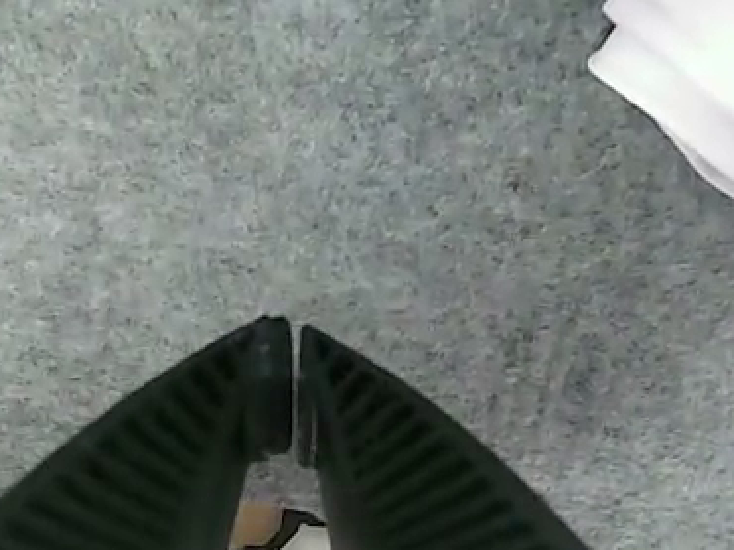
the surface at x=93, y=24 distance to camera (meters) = 0.185
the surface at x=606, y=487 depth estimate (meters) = 0.260
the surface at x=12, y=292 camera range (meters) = 0.227
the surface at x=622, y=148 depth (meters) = 0.198
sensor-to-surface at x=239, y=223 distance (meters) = 0.212
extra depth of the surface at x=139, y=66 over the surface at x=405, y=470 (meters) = 0.085
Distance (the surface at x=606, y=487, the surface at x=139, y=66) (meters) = 0.173
